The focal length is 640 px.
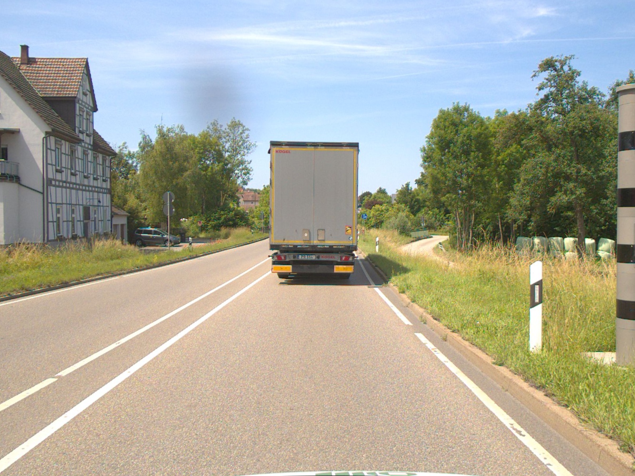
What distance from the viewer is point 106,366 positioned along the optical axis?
728cm

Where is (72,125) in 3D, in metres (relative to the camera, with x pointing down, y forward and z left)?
(-7.88, 47.65, 18.05)

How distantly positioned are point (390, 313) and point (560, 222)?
190ft

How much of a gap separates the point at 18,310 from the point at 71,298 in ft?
6.64

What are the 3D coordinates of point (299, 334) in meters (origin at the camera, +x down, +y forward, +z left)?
(1.38, 9.63, 0.28)

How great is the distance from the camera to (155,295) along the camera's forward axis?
15180mm

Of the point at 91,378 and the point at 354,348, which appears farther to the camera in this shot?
the point at 354,348

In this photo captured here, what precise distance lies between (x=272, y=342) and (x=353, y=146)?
9.89 metres

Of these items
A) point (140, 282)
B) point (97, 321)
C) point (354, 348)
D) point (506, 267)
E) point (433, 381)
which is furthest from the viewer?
point (140, 282)

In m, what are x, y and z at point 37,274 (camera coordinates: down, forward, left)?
(0.94, 17.49, 7.56)

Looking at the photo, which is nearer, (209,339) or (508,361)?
(508,361)

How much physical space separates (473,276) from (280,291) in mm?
4877

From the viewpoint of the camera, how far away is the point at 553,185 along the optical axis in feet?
151

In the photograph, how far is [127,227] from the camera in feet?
213

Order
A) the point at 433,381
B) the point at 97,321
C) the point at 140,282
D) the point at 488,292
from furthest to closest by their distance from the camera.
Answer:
the point at 140,282, the point at 488,292, the point at 97,321, the point at 433,381

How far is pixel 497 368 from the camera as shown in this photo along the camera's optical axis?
22.7 feet

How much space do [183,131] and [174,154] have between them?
5.29 m

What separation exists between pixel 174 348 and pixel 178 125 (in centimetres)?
7261

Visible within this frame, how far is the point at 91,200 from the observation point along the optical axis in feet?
170

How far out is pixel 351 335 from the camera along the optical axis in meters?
9.70

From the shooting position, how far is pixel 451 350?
8517 mm

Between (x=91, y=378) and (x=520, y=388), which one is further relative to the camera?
(x=91, y=378)

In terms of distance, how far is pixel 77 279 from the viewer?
1794cm
